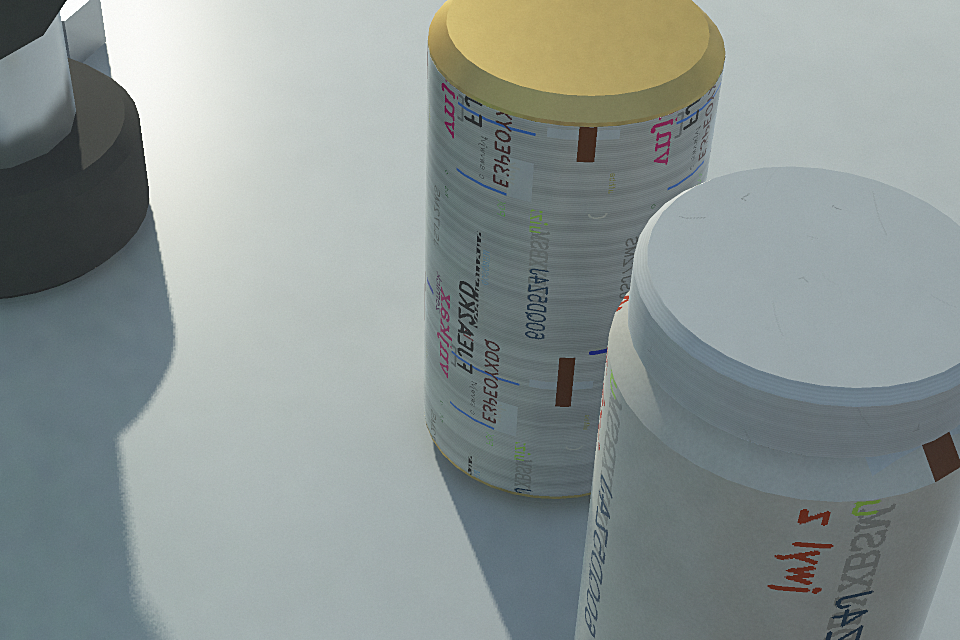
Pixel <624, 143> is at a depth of 0.329 meters.
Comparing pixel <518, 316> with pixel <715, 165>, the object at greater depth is pixel <715, 165>.
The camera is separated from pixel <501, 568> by 0.386 meters.
